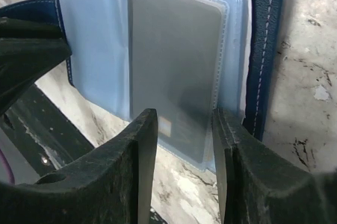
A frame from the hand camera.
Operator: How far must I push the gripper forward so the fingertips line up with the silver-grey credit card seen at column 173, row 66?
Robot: 1 inch.
